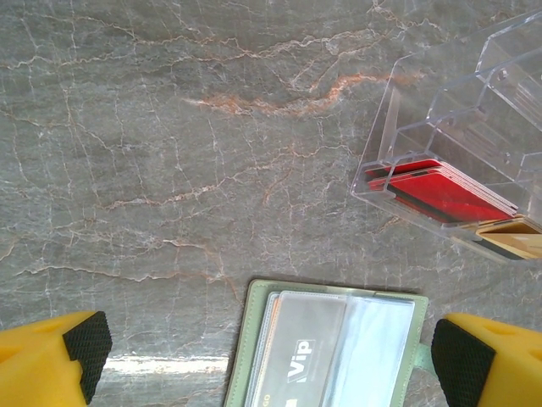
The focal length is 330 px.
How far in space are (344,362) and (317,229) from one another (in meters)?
0.100

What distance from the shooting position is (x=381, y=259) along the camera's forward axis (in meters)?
0.254

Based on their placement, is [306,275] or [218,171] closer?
[218,171]

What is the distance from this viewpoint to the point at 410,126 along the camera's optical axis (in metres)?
0.244

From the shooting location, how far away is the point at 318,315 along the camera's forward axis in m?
0.224

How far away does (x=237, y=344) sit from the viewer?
8.39 inches

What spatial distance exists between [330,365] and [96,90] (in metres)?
0.225

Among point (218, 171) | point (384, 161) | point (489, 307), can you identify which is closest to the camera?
point (218, 171)

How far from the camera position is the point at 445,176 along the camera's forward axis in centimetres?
19.4

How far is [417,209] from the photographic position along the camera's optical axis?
0.258 m

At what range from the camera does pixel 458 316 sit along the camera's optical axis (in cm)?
8.5

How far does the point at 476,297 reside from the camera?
309 millimetres

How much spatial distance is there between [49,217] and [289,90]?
0.492 feet

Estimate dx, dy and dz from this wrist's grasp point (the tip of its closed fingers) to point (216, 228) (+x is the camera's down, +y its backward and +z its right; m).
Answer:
(-0.020, -0.105, -0.031)

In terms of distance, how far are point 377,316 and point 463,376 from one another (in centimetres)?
17.7

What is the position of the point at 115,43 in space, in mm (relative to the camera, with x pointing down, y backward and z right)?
(-80, -165, -76)

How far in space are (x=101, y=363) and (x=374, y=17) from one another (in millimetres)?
248

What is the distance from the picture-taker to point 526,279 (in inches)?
13.33

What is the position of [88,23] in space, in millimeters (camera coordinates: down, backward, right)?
(-87, -159, -86)

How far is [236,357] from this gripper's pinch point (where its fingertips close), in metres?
0.135

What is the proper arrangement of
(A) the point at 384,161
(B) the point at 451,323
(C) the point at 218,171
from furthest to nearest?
(A) the point at 384,161 → (C) the point at 218,171 → (B) the point at 451,323

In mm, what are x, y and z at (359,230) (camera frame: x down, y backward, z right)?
(19, -242, 67)

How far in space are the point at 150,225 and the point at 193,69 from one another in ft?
0.291

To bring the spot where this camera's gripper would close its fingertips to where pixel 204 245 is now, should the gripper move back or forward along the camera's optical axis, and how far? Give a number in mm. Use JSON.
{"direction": "forward", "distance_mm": 103}

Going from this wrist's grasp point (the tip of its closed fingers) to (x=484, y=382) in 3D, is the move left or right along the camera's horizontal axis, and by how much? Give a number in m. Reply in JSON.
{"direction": "right", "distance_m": 0.047}

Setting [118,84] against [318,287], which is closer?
[118,84]

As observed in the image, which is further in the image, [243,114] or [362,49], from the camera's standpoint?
[362,49]
